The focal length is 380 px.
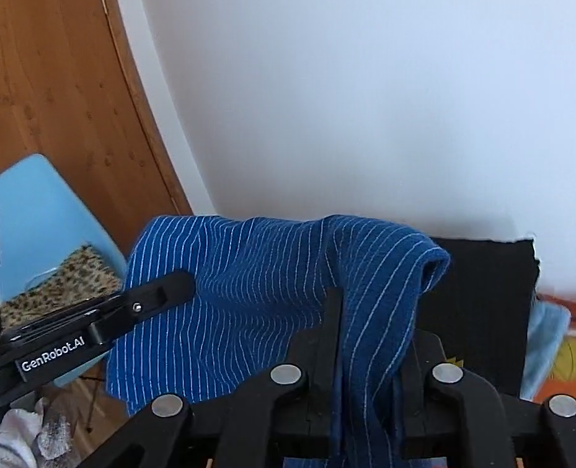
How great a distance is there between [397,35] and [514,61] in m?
0.165

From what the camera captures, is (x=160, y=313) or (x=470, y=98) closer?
(x=160, y=313)

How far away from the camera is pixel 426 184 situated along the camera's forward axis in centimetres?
52.8

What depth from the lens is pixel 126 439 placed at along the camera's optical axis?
0.209 ft

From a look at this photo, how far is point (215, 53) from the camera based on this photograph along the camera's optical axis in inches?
36.10

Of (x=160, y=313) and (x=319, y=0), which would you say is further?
(x=319, y=0)

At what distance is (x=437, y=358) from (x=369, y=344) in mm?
17

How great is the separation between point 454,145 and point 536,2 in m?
0.217

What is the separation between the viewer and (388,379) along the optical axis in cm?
8.2

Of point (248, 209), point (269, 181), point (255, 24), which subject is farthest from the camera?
point (248, 209)

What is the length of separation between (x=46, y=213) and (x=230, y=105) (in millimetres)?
587

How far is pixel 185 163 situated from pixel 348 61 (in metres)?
1.208

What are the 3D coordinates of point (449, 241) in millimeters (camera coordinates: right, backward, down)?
(181, -406, 10)

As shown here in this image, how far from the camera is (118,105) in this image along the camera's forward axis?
1364 mm

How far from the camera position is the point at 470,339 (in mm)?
304

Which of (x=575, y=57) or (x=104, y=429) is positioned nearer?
(x=575, y=57)

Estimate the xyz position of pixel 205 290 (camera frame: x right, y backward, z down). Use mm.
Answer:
(-48, -217, 33)

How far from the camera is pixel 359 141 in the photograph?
0.613 m

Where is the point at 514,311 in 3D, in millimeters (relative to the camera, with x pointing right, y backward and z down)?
(197, -292, 73)

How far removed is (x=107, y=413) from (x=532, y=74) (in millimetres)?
1009

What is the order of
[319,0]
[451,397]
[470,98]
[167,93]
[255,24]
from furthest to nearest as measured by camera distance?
[167,93] > [255,24] > [319,0] > [470,98] > [451,397]

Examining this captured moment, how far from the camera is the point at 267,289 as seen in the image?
0.188 m

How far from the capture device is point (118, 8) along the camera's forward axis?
1267 millimetres
